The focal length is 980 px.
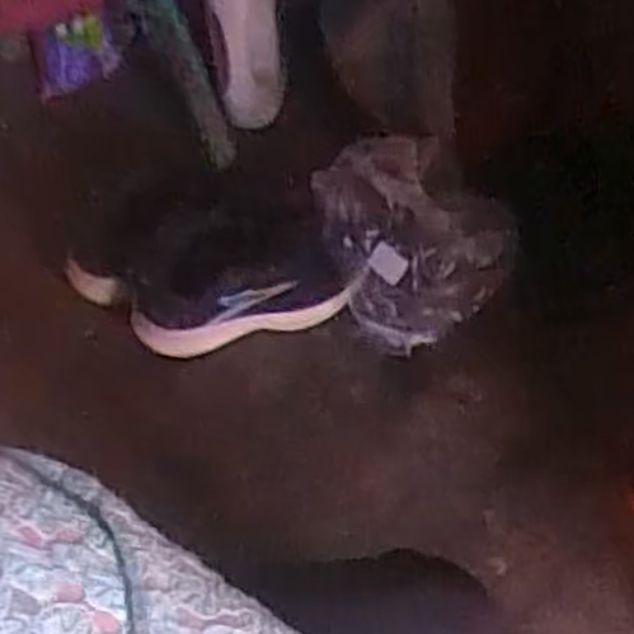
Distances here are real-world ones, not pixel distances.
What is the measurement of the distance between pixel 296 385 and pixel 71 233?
276 millimetres

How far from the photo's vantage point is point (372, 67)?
46.57 inches

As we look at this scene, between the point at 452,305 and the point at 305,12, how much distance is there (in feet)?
1.365

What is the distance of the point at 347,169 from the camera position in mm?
1000

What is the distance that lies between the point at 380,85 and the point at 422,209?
0.266 m

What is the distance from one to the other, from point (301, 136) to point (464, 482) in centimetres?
52.6

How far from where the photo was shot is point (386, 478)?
0.985 m

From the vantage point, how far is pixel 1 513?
0.269m

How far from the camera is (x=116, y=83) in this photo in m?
1.300

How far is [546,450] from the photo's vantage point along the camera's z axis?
96.0cm

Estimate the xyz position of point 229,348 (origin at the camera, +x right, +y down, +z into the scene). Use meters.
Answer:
(-0.088, 0.036, 1.047)

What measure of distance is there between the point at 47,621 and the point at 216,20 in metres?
1.025

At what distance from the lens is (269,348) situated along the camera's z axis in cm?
104.0

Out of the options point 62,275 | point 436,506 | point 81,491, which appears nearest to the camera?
point 81,491

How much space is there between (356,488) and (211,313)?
0.227 m

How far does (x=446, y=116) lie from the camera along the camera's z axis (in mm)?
1182

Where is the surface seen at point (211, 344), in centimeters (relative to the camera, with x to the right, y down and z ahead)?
(-10.5, 3.2, 104.5)

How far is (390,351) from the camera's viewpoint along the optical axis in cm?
102.7

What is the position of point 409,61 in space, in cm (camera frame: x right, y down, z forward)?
(10.9, -28.0, 115.0)

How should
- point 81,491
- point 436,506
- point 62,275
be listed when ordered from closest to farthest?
1. point 81,491
2. point 436,506
3. point 62,275

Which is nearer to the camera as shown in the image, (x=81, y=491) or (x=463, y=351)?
(x=81, y=491)

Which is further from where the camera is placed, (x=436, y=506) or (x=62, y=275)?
(x=62, y=275)
